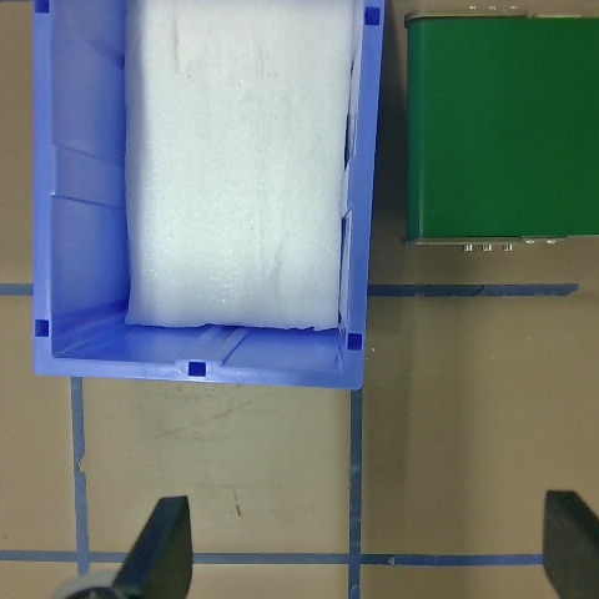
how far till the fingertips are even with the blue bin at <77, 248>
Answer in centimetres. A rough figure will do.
About 23 cm
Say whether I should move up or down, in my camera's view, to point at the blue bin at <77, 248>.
Up
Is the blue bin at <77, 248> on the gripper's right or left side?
Left
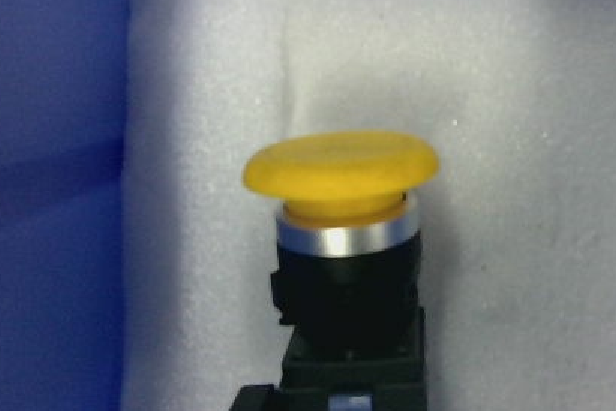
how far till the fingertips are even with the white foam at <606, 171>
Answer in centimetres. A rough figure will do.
About 1 cm
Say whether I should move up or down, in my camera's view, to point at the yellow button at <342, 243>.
Up
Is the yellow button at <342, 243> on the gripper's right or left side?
Left
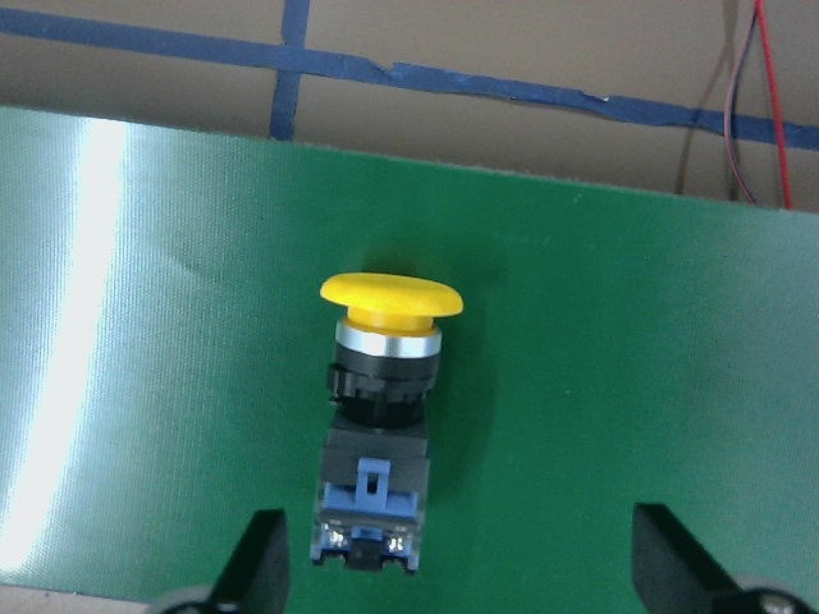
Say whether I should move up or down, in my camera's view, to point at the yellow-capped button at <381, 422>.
Up
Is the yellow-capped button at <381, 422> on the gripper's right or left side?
Left
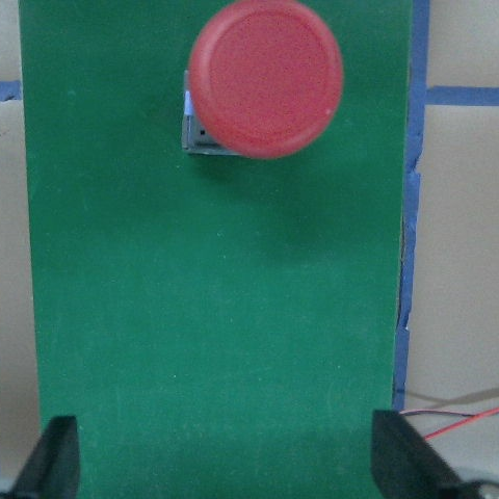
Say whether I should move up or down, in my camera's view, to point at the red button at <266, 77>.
Up
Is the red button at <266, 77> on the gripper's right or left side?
Right
